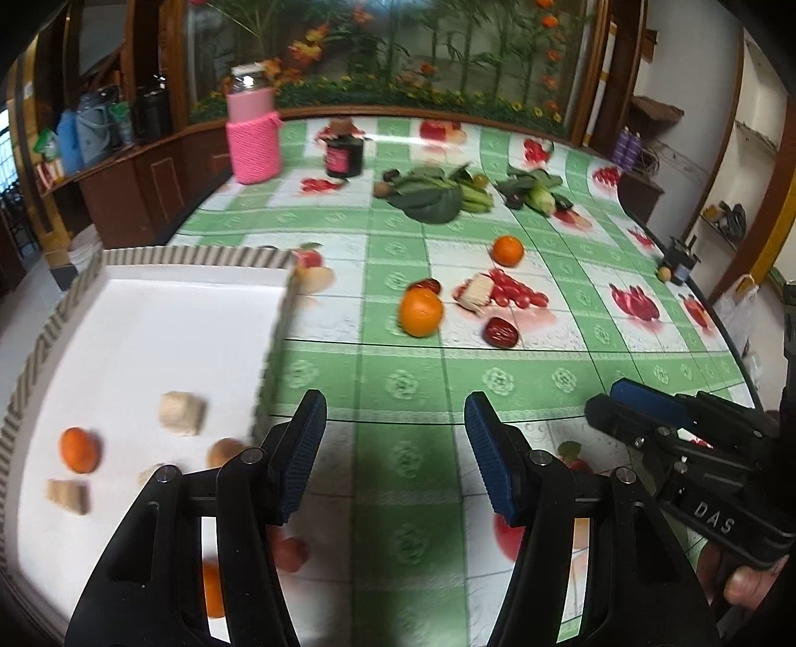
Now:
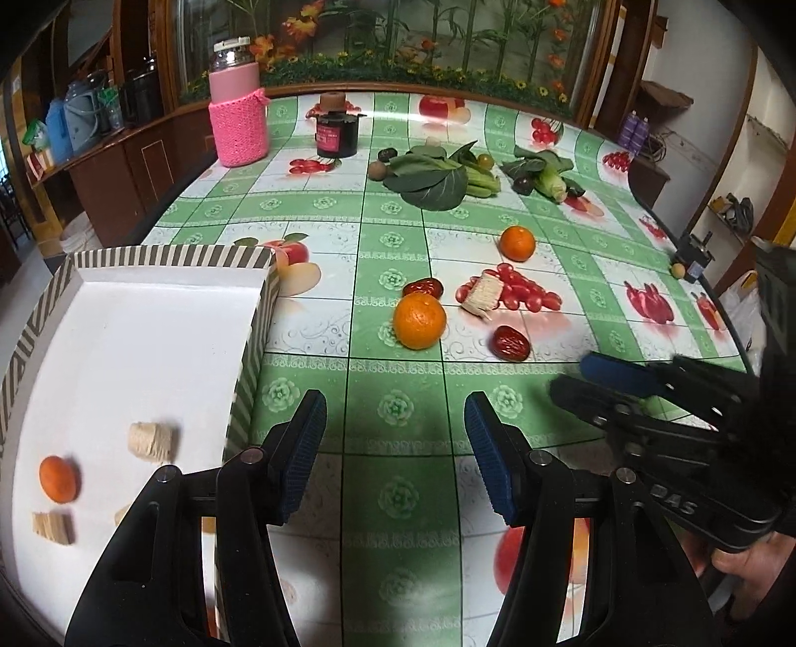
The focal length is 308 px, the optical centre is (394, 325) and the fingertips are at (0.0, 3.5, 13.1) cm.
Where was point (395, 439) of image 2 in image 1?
[401, 410]
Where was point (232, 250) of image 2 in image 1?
[258, 251]
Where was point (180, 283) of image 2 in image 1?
[208, 281]
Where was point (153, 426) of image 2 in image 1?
[185, 395]
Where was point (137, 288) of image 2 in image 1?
[165, 286]
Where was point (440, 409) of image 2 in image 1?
[440, 386]
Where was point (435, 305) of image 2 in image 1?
[434, 301]
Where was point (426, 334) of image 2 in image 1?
[426, 325]
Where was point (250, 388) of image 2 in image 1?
[273, 370]
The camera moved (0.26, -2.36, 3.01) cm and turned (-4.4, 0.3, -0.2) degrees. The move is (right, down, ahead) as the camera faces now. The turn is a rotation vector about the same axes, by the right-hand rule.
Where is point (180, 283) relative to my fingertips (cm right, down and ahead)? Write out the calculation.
In image 1: (208, 281)
Lens distortion: large, but it has little effect on this depth
With the camera's turn undone = (208, 281) rotated by (4.4, -0.3, 0.2) degrees = (203, 256)
Disparity in y = 256 − 283 = -27 px
Pixels from centre = 256 − 325 = -69 px
Depth = (focal length × move down − pixels from centre × move ahead) ÷ disparity = (308 × (-2.36) − (-69) × 3.01) ÷ (-27) = (-726.88 − (-207.69)) ÷ (-27) = -519.19 ÷ (-27) = 19.2 cm
Right of the camera ≈ -16.4 cm
Down from the camera ≈ -3.2 cm
From the fingertips = (right, down, depth) − fingertips = (-16.4, -3.2, 19.2) − (0.0, 3.5, 13.1) = (-16.4, -6.7, 6.1) cm
Is that point where the fingertips would close? no
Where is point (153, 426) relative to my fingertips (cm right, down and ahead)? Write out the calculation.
In image 1: (185, 395)
Lens distortion: too large to triangulate
Estimated depth ≈ 11.5 cm
Right of the camera ≈ -12.3 cm
Down from the camera ≈ 5.2 cm
From the fingertips = (right, down, depth) − fingertips = (-12.3, 5.2, 11.5) − (0.0, 3.5, 13.1) = (-12.3, 1.7, -1.6) cm
Is that point where the fingertips would close? no
